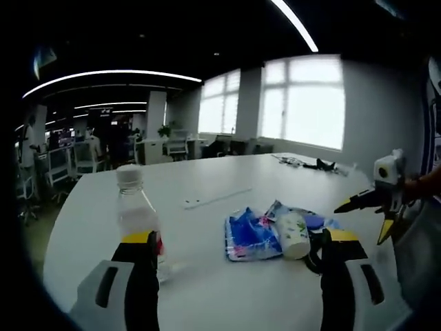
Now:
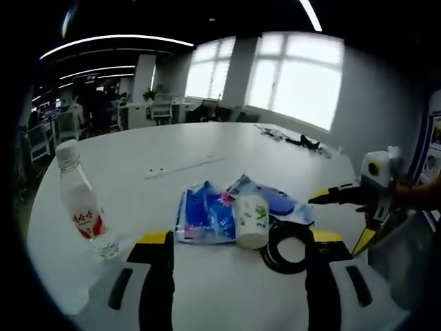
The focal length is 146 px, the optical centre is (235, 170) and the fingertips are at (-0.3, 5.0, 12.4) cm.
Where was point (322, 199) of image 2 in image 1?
[345, 208]
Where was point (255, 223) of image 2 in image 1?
[299, 234]
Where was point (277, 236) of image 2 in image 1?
[315, 246]
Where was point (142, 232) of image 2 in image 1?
[194, 255]
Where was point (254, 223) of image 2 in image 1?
[298, 235]
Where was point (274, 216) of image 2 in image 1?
[310, 230]
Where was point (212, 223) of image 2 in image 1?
[261, 241]
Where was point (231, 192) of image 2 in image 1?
[269, 215]
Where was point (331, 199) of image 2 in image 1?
[353, 207]
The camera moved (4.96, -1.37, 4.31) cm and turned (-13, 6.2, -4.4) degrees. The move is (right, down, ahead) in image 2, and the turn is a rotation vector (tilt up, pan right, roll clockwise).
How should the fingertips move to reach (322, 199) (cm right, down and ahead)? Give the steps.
Same point in image 1: (345, 208)
Lens distortion: too large to triangulate
Depth by eye ≈ 25.3 cm
Right of the camera ≈ 17.7 cm
Down from the camera ≈ 5.9 cm
From the fingertips = (right, down, depth) - fingertips = (17.7, 5.9, 25.3) - (-0.3, 5.0, 12.4) = (18.0, 0.9, 12.9) cm
Would closing now pinch that exact spot? no
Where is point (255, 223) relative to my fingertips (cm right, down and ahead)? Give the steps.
Same point in image 1: (299, 234)
Lens distortion: too large to triangulate
Depth by eye ≈ 21.1 cm
Right of the camera ≈ 3.1 cm
Down from the camera ≈ 8.0 cm
From the fingertips = (right, down, depth) - fingertips = (3.1, 8.0, 21.1) - (-0.3, 5.0, 12.4) = (3.4, 3.0, 8.7) cm
Would closing now pinch that exact spot? no
